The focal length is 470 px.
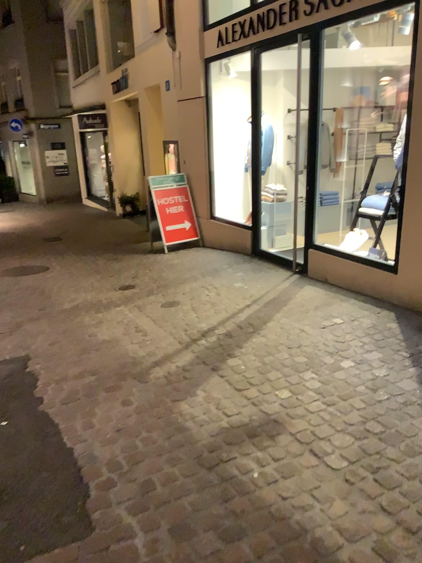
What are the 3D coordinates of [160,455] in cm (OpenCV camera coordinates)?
(-24, 87, 225)

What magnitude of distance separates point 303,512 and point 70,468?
1077 millimetres

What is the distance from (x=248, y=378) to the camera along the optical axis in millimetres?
2990

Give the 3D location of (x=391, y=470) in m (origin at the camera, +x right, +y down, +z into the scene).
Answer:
(0.79, 0.85, 2.04)

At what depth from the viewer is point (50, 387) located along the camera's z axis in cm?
301

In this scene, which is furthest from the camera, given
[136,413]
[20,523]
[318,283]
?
[318,283]

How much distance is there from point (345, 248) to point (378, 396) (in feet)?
7.74

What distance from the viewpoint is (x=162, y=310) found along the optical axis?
4406 millimetres

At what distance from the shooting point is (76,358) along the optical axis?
11.3 ft

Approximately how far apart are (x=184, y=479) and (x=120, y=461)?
339 mm

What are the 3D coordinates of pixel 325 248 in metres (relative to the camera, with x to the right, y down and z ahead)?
(1.22, -0.28, 4.94)

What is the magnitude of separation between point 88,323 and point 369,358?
7.89ft

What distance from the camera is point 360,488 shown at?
1.95 metres

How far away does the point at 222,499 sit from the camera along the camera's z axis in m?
1.94

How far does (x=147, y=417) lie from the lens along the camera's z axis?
2594 mm

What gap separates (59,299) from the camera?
4.97m

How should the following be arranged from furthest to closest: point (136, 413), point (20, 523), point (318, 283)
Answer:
point (318, 283)
point (136, 413)
point (20, 523)

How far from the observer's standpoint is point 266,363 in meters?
3.19

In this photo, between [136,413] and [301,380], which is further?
[301,380]

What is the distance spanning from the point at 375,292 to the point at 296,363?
5.10 feet

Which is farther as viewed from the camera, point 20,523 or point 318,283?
point 318,283

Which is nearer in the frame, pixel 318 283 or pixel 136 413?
pixel 136 413

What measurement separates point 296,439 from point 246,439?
250 millimetres
